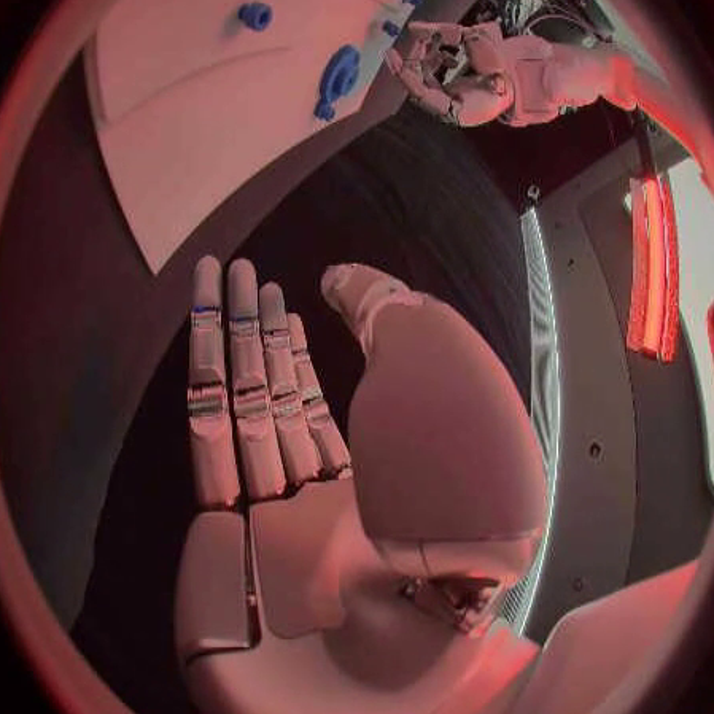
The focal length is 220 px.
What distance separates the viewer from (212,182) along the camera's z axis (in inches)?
5.26

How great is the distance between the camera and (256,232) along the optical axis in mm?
268

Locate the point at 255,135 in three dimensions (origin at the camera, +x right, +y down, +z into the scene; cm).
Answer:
(-9.7, -16.8, 14.6)

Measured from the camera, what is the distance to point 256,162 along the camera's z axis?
17.0cm

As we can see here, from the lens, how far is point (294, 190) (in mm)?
309

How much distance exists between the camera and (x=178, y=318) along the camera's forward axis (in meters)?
0.20

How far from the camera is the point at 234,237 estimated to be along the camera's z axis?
0.24m

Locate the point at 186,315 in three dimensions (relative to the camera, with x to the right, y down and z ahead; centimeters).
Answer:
(-20.7, -3.9, 20.8)

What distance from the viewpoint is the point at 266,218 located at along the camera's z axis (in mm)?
276

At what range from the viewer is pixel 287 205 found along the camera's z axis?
30.2cm

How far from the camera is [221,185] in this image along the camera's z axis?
0.478 ft

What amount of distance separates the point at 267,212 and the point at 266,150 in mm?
113

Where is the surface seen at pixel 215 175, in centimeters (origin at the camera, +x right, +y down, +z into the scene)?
(-12.2, -12.4, 13.3)
